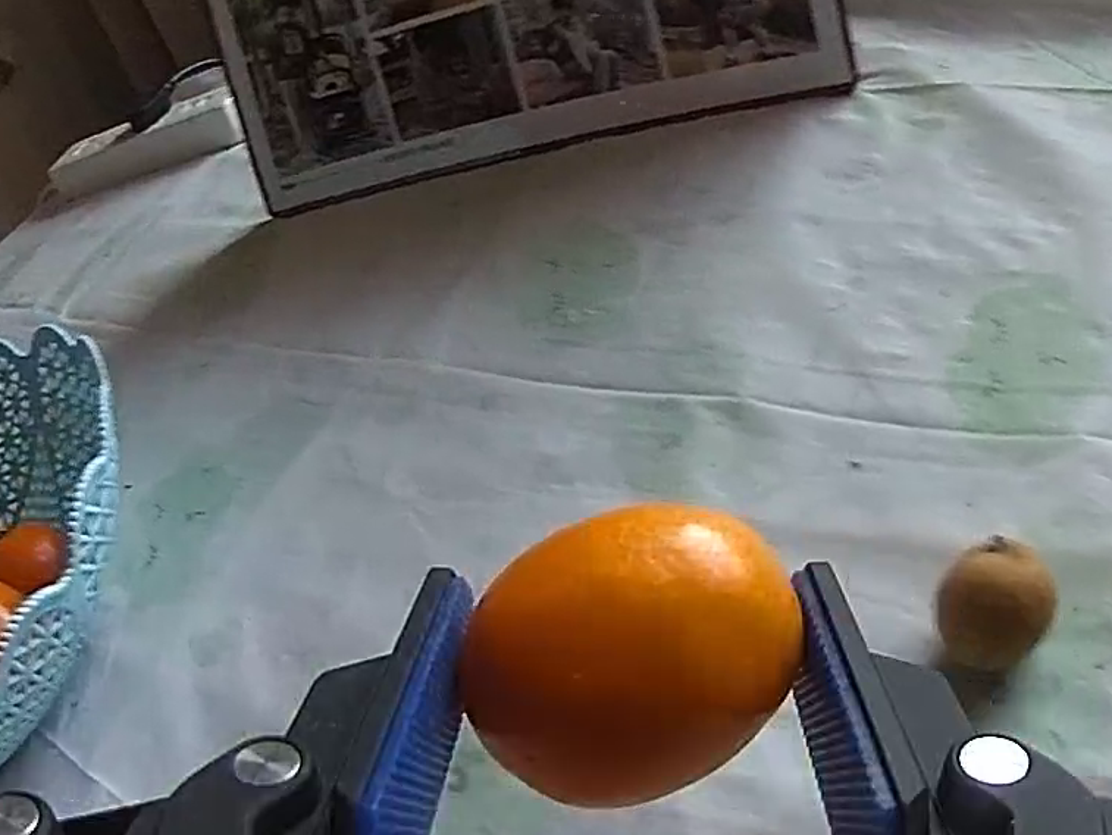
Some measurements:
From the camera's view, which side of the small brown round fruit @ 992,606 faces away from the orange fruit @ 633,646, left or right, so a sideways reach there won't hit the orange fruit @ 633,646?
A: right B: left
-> A: right
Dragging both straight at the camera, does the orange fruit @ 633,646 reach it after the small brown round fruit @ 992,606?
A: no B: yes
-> A: no
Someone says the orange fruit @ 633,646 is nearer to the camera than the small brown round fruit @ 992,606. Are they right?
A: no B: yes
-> B: yes
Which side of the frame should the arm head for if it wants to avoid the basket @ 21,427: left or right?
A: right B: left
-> A: right
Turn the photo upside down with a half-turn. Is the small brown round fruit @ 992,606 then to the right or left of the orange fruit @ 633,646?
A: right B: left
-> B: left
